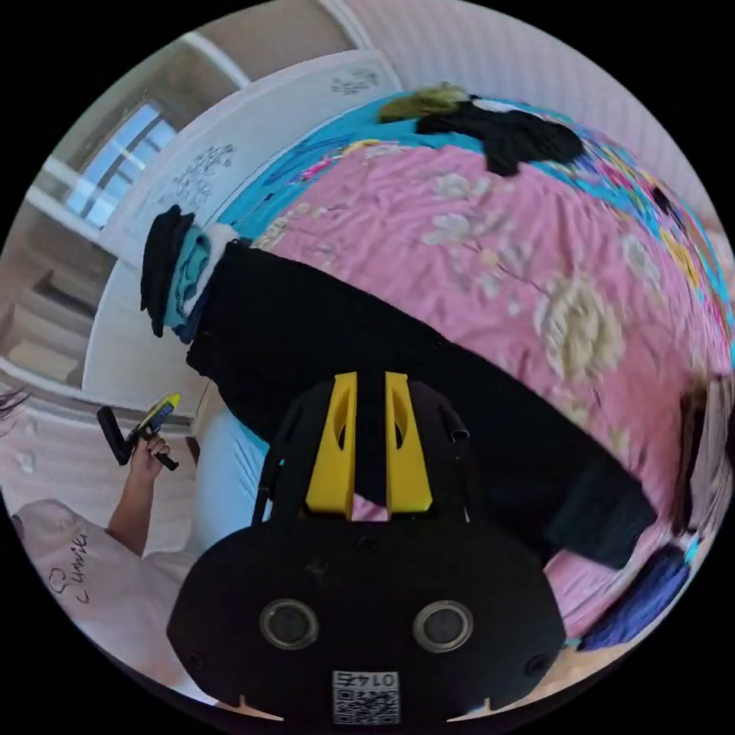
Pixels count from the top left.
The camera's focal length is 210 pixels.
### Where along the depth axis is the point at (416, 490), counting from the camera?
The camera is 0.062 m from the point at (416, 490).

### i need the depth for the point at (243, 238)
I'd estimate 0.521 m.

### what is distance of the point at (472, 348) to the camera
I'd say 0.250 m.

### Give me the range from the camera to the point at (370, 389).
Approximately 0.255 m.

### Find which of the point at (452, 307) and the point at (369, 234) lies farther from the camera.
Probably the point at (369, 234).

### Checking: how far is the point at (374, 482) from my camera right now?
0.233 m.

